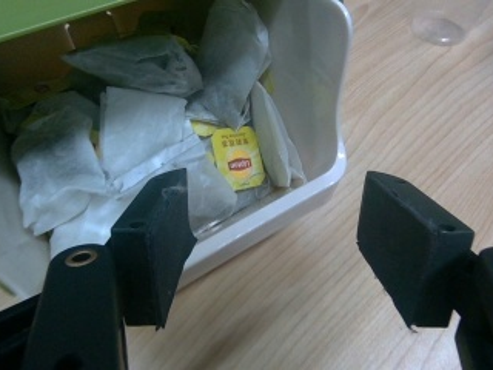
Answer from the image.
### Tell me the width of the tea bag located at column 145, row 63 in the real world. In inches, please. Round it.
That'd be about 1 inch.

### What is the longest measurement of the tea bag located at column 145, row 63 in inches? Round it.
Around 2 inches, longest side.

